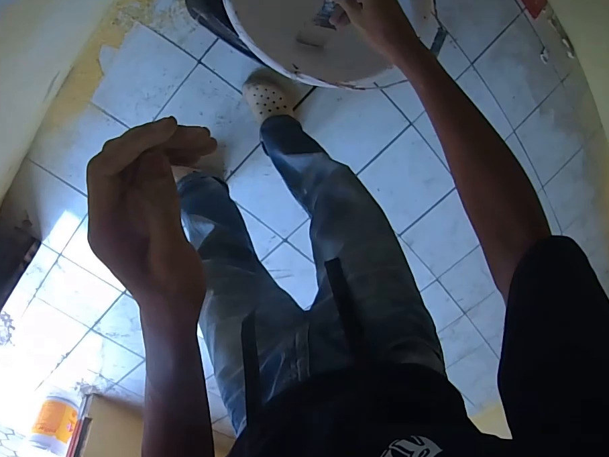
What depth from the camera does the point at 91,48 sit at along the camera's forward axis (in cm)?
103.1

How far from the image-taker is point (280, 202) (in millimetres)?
1399

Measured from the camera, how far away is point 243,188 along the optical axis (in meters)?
1.38

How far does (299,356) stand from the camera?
1.786 ft

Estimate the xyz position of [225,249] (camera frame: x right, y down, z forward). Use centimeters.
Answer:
(-18.3, 4.9, 94.3)

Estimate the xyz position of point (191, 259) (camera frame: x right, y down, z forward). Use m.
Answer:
(-0.074, 0.020, 0.263)

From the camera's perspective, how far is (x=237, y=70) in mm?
1154

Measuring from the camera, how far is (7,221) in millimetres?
1246

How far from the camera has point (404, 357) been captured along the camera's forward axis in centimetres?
47.5

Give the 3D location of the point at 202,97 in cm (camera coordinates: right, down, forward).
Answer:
(-29.0, -40.6, 118.9)

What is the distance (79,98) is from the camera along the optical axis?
3.656 ft

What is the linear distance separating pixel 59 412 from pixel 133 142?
2394 millimetres

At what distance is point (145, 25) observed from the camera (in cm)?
103.2
